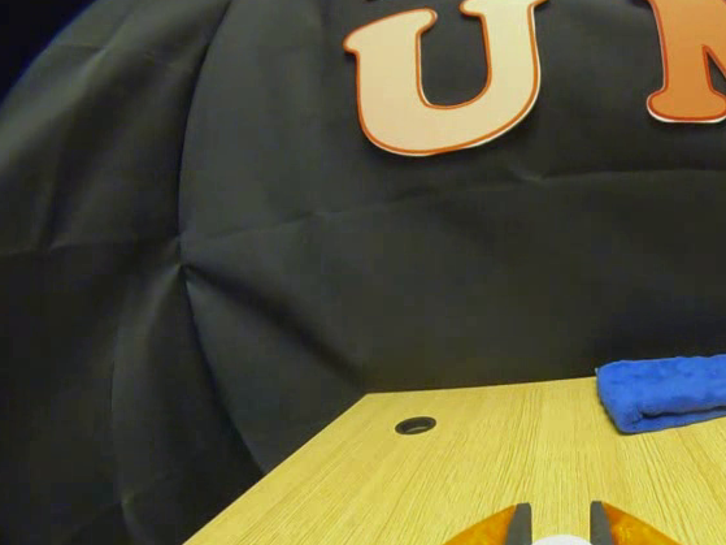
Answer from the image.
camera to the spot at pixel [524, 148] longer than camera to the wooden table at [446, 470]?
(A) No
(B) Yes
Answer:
B
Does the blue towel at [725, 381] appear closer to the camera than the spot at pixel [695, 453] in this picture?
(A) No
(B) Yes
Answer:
A
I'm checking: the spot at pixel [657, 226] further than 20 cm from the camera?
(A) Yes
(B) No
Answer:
A
